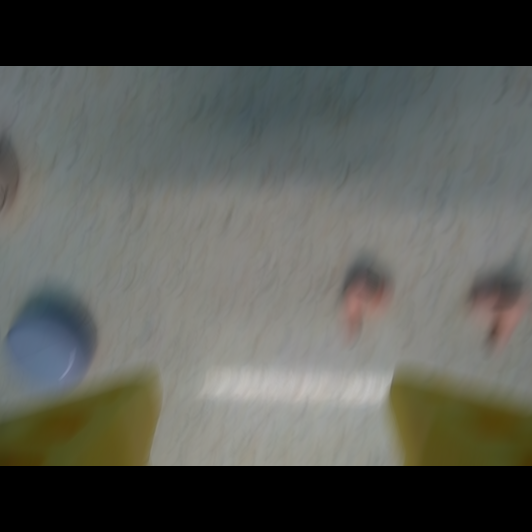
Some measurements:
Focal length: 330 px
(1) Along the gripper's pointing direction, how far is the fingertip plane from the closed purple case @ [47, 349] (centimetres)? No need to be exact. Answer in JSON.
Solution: {"result_cm": 7}
